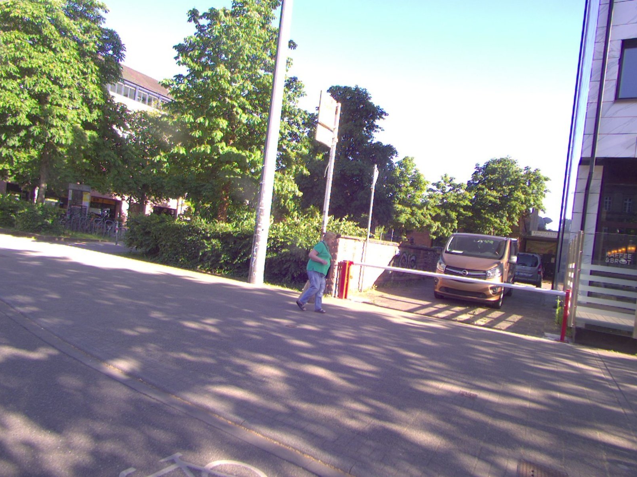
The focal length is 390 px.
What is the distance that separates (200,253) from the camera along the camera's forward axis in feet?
42.2

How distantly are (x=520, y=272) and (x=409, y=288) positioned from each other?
1061cm

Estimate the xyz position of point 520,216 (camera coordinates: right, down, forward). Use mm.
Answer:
(18516, -1948, 34833)

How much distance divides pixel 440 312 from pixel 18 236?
60.6 feet

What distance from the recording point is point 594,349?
709 cm

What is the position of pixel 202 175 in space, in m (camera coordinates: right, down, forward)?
(-4.07, -2.13, 14.28)

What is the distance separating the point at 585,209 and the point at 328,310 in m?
8.22

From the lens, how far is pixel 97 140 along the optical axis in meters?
20.4

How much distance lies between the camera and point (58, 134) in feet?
60.8

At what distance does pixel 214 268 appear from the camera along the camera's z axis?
12.7 metres

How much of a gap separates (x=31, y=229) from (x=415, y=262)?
54.9 ft

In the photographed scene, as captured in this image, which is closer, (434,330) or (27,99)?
(434,330)

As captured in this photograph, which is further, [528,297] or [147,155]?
[147,155]

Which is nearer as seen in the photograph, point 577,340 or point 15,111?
point 577,340

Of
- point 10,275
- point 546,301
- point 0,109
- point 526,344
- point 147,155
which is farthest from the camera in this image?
point 147,155

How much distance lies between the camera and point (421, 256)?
14915 mm

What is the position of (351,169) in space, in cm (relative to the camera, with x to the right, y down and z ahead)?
(187, -367, 2195)

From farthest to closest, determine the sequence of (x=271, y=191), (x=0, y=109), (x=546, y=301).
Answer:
1. (x=0, y=109)
2. (x=546, y=301)
3. (x=271, y=191)

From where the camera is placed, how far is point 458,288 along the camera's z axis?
10.2m

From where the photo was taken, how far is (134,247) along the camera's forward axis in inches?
577

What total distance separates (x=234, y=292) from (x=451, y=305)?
18.9 ft

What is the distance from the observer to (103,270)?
10.9 m

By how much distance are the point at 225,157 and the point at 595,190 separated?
10945 mm
